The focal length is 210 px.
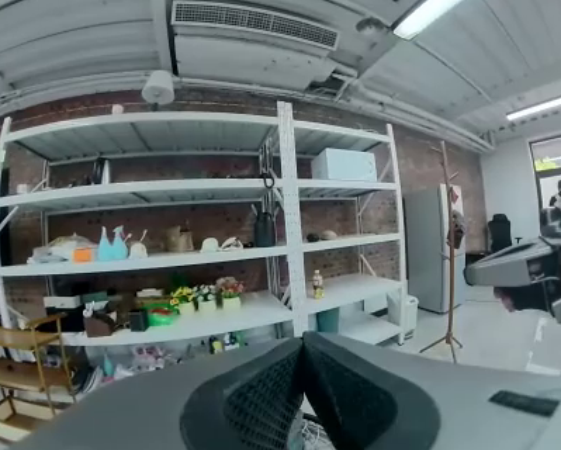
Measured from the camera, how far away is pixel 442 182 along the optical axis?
293.2 centimetres

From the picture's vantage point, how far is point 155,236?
165.4 centimetres

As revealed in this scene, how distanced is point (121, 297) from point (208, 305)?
0.654 metres

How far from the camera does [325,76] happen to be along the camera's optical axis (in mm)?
1758

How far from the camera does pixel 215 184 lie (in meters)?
1.188

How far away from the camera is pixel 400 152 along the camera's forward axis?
102.51 inches

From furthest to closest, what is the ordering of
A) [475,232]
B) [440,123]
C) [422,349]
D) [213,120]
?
[475,232] → [440,123] → [422,349] → [213,120]

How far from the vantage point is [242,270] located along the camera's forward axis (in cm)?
186.8

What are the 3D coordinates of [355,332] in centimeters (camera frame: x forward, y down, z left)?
(167.4, 95.3, -64.6)

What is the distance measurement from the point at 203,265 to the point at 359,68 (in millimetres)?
2508

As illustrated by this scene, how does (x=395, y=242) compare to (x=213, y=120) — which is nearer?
(x=213, y=120)

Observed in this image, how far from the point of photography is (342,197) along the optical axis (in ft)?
7.119

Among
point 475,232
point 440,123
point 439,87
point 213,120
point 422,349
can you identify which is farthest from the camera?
point 475,232

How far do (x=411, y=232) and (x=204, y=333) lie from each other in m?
2.519

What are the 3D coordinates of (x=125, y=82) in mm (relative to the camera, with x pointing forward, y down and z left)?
(1523, -1283, 1411)

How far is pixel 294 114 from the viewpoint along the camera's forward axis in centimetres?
209.9

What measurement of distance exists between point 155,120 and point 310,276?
1.810 meters

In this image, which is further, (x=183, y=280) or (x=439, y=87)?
(x=439, y=87)

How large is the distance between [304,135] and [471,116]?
11.747 ft

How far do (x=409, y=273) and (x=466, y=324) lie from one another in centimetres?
93.0

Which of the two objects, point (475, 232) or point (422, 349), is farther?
point (475, 232)

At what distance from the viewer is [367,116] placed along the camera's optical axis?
7.975ft

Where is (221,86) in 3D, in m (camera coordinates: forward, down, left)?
(1.735, -1.251, 0.550)
